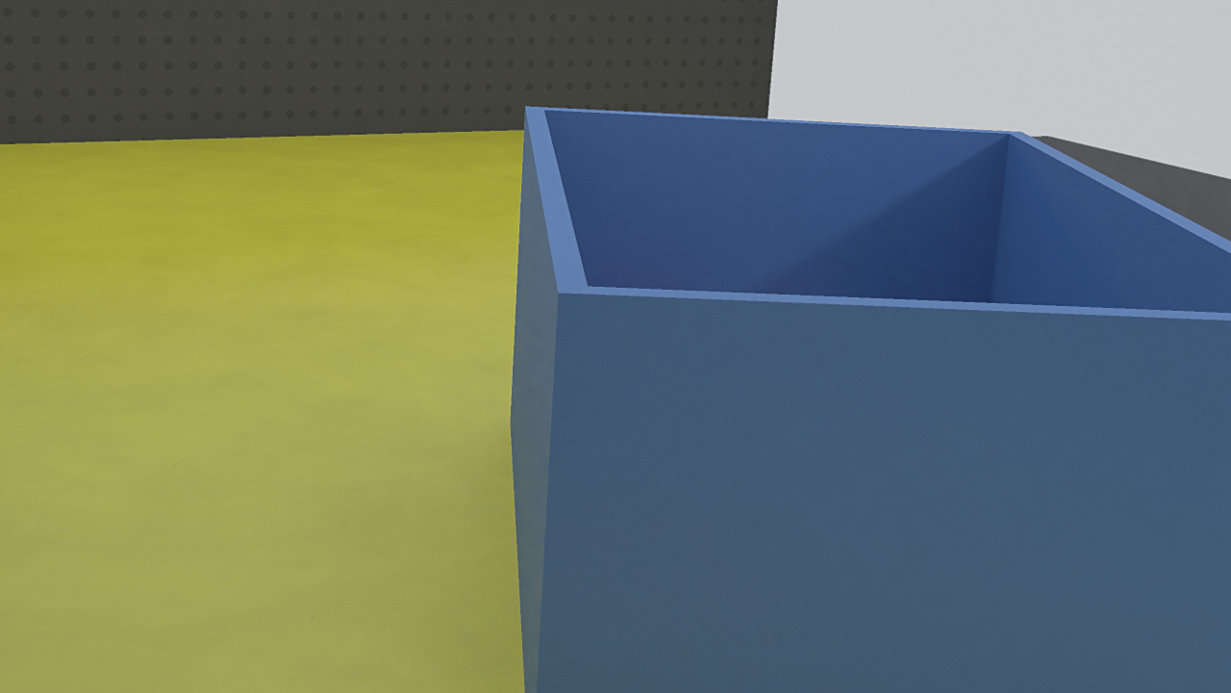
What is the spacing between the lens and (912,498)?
1.754ft

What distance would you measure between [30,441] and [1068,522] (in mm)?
529

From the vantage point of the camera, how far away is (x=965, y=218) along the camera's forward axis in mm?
896

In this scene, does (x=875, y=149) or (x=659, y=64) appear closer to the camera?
(x=875, y=149)

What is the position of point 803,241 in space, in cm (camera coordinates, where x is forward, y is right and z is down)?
(89.3, 9.8, -5.5)

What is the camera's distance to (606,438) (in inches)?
20.53

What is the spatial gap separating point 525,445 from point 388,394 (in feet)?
0.869

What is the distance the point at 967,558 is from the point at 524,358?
26.4 cm

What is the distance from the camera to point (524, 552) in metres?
0.672

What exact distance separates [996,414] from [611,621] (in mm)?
137

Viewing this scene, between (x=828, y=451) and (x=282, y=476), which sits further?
(x=282, y=476)

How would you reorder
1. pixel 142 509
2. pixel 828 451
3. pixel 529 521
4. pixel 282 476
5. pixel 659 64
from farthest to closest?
pixel 659 64 → pixel 282 476 → pixel 142 509 → pixel 529 521 → pixel 828 451

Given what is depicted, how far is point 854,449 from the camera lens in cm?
52.9

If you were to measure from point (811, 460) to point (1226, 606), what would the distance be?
0.486ft

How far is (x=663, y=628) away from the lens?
0.541 meters

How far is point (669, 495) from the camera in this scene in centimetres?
52.8

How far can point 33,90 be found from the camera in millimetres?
1603

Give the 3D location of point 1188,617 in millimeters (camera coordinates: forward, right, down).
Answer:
(554, 186, 88)

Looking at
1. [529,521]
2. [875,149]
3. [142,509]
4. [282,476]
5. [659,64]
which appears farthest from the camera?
[659,64]

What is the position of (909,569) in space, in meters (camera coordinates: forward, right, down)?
(0.542, 0.093, 0.071)

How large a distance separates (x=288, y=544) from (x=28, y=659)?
0.140 m

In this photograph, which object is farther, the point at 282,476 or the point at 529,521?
the point at 282,476

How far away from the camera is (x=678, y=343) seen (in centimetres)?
51.5
